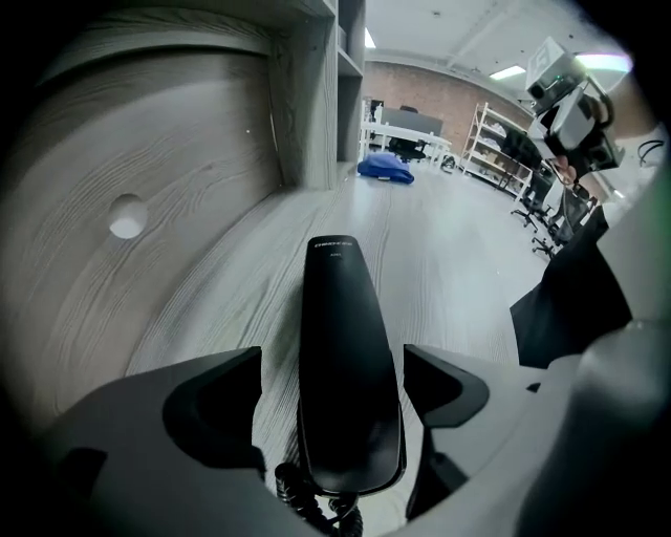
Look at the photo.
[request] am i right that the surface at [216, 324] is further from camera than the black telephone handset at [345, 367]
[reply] yes
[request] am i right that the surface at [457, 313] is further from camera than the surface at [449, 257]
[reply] no
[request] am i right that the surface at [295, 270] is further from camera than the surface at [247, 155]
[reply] no
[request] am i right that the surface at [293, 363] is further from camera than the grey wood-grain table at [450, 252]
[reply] no
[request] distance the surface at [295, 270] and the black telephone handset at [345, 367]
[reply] ~12.8 centimetres
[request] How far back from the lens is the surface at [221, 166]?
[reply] ~19.1 centimetres
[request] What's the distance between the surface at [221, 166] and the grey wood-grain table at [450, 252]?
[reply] ~38.5 centimetres
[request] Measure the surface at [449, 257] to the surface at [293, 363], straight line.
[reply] ~24.8 centimetres
